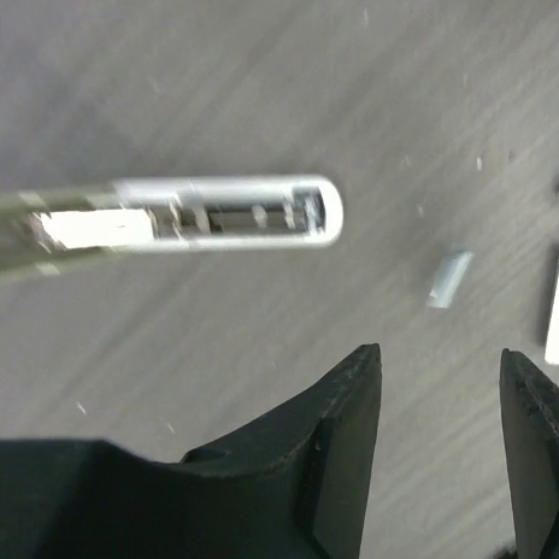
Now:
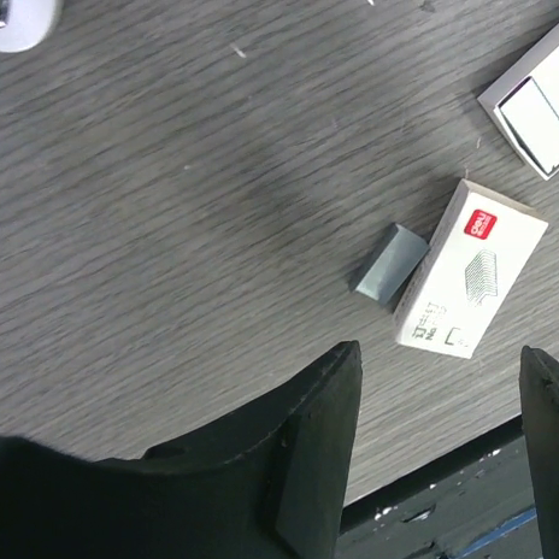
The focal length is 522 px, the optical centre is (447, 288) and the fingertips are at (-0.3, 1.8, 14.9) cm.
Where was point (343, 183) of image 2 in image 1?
[491, 266]
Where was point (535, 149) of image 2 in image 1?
out of view
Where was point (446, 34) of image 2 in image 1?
[527, 164]
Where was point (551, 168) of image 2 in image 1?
out of view
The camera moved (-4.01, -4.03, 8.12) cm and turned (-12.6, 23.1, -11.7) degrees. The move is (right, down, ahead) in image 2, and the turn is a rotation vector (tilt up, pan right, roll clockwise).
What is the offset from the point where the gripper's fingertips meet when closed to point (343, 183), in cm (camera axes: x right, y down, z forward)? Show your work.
In image 1: (491, 266)
Lens distortion: small
With the camera's turn undone = (491, 266) rotated by (12.6, -23.1, 11.7) degrees = (290, 131)
Disparity in x = 290 - 343 = -53 px
Pixels from centre = 290 - 447 = -157 px
Depth = (focal length * move right - pixels from centre * move ahead) / disparity = (522 * (-4.01) - (-157) * 8.12) / (-53) = (-2093.22 - (-1274.84)) / (-53) = -818.38 / (-53) = 15.4 cm
Right of the camera = (x - centre x) * depth / focal length = (343 - 447) * 15.4 / 522 = -3.1 cm
Down from the camera = (y - centre y) * depth / focal length = (183 - 288) * 15.4 / 522 = -3.1 cm
From the fingertips = (right, down, depth) - fingertips = (-3.1, -3.1, 15.4) - (-0.3, 1.8, 14.9) = (-2.8, -4.9, 0.5) cm
Between the fingers? no
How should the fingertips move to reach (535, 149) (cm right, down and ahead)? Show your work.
In image 1: out of view, so can't triangulate
Depth by eye ~ 15.2 cm
Right of the camera = (x - centre x) * depth / focal length = (535 - 447) * 15.2 / 522 = 2.6 cm
Down from the camera = (y - centre y) * depth / focal length = (149 - 288) * 15.2 / 522 = -4.0 cm
From the fingertips = (right, down, depth) - fingertips = (2.6, -4.0, 15.2) - (-0.3, 1.8, 14.9) = (2.9, -5.8, 0.3) cm
Between the fingers? no
